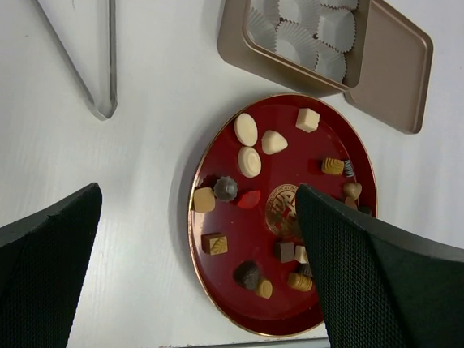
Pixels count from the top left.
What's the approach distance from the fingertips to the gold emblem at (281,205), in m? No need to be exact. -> 0.13
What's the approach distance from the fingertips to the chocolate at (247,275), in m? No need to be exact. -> 0.05
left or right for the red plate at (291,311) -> right
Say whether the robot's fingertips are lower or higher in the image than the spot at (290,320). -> higher
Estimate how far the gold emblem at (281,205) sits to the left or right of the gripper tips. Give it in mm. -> 102 to the right
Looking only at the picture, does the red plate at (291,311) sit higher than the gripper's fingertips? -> no
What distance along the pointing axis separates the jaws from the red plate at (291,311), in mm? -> 24
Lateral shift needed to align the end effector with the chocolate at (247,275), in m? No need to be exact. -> 0.05 to the right
